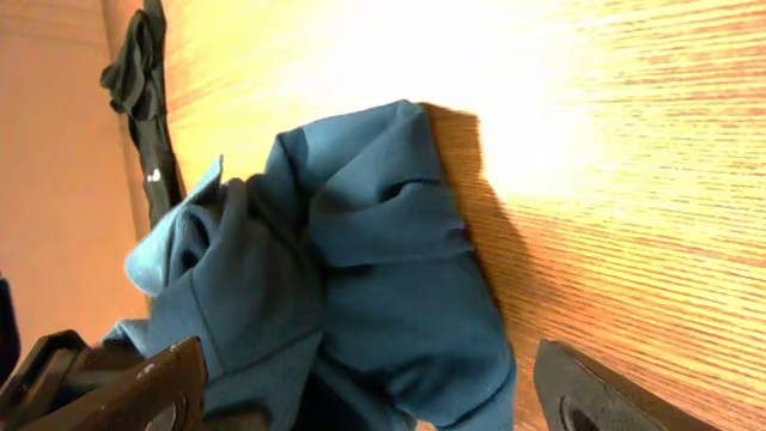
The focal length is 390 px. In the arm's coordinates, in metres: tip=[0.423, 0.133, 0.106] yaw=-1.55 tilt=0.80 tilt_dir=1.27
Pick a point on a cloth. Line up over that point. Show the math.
Cloth: pixel (306, 265)
Going straight down, the gripper lands at: (561, 254)
Offset right in the image: about -0.120 m
Offset up in the image: about -0.020 m
Image right, in the arm's axes = (cos(yaw), sin(yaw)) = (cos(-1.55), sin(-1.55)) = (0.021, -1.000)
Image up, in the arm's axes = (-sin(yaw), cos(yaw)) = (1.000, 0.021)
Move = offset right * image right + offset up * image up = -0.120 * (0.021, -1.000) + (-0.020) * (1.000, 0.021) = (-0.023, 0.120) m
New position = tip + move = (0.423, 0.133) + (-0.023, 0.120) = (0.400, 0.253) m
Length of the move = sqrt((-0.023)^2 + 0.120^2) = 0.122 m
Lined up already (within 0.02 m)? 0.122 >= 0.02, so no
